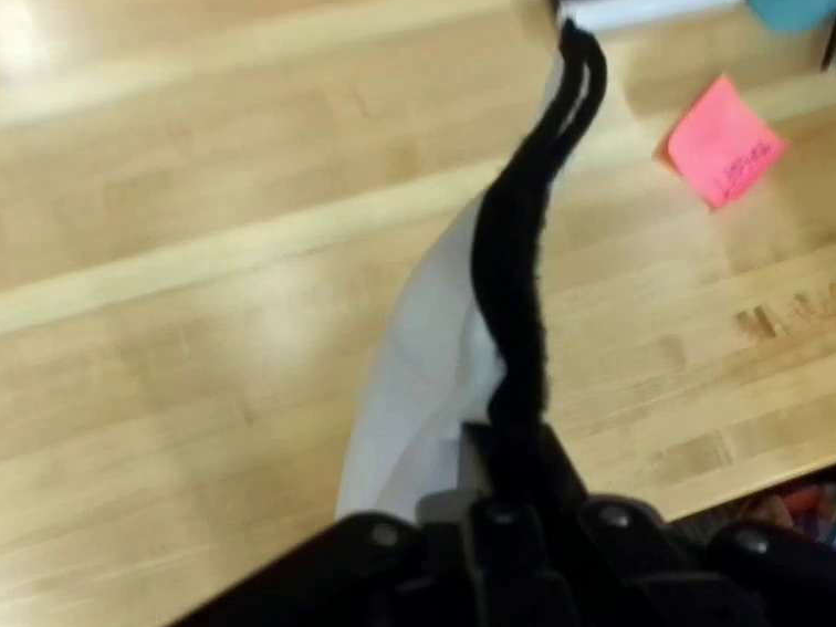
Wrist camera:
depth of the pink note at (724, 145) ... 61.1 centimeters
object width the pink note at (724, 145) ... 7.3 centimeters
